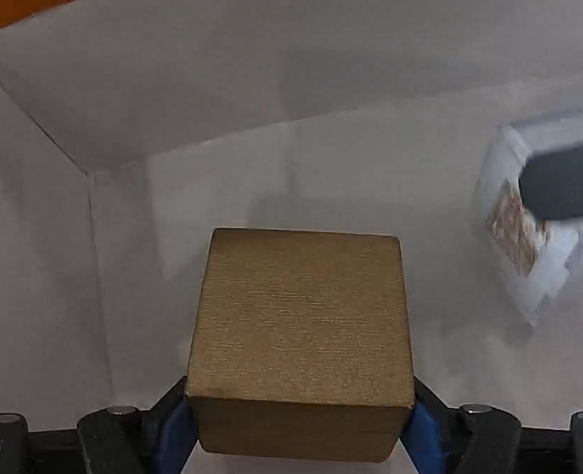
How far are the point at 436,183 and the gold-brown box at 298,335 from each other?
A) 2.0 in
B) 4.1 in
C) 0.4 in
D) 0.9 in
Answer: B)
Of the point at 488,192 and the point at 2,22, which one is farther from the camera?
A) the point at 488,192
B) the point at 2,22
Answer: A)
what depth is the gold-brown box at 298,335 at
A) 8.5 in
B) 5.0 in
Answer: B)
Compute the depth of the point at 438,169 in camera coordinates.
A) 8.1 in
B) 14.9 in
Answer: A)
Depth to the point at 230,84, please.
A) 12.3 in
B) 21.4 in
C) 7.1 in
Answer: C)
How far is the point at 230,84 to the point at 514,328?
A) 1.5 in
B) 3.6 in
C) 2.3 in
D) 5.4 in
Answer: D)
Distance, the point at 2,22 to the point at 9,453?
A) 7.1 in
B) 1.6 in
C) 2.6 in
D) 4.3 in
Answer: D)
